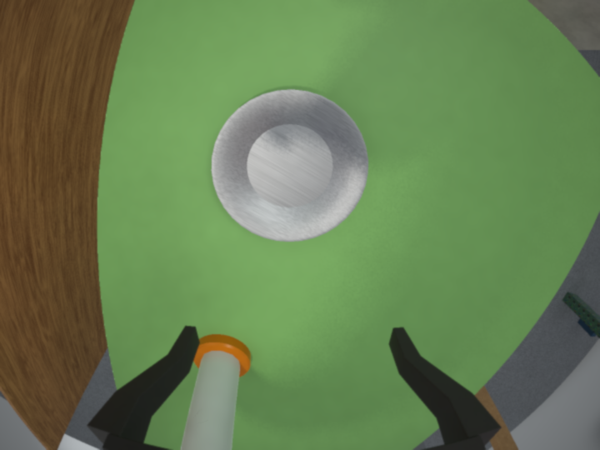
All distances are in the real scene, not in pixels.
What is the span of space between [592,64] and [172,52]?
2269 millimetres

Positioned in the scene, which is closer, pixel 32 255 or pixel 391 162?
pixel 391 162

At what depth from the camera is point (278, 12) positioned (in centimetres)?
24.1

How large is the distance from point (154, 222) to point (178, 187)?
57mm

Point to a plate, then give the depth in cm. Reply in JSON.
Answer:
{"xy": [289, 165], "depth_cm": 30.3}

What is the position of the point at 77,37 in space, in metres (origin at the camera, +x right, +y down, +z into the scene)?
(-0.473, -0.400, 0.409)

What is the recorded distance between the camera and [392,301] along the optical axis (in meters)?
0.391

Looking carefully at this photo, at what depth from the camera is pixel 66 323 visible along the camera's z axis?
66.3 centimetres

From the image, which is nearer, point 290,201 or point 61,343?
point 290,201

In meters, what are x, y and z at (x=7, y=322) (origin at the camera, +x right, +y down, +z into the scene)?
(-0.637, 0.213, 0.387)

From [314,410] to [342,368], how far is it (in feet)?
0.469

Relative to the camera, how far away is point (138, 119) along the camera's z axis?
0.275m

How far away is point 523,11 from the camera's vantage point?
230mm

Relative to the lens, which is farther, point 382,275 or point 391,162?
point 382,275

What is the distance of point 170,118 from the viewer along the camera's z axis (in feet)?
0.913

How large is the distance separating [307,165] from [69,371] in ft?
3.343

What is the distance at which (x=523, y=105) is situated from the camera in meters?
0.283

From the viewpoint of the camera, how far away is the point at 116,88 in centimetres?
25.8
